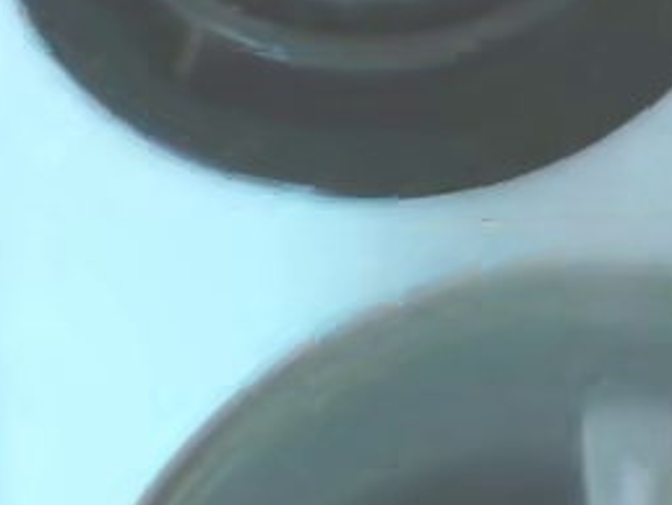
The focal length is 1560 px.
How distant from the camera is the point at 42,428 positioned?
34.7 cm

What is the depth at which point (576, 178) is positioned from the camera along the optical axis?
368 mm

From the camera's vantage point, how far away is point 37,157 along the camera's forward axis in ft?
1.211

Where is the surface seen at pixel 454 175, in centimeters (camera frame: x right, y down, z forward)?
(2.7, -1.8, 36.6)

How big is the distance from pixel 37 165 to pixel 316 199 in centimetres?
6.7

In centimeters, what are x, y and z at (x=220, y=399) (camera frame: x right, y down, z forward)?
(-2.6, 3.3, 34.9)

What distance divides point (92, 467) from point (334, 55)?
113 millimetres

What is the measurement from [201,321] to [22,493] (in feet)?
0.184

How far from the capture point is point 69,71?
0.374 meters

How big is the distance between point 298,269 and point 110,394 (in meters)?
0.052

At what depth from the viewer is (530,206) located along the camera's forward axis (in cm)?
36.6

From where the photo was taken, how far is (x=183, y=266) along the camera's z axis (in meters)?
0.360

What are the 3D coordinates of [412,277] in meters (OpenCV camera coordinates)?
(0.018, 0.006, 0.359)

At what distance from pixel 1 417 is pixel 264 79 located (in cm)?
10.1

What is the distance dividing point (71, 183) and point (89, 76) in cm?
2.6

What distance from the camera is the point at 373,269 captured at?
360mm

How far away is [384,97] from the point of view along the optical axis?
372mm

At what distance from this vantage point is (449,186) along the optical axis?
1.199 feet
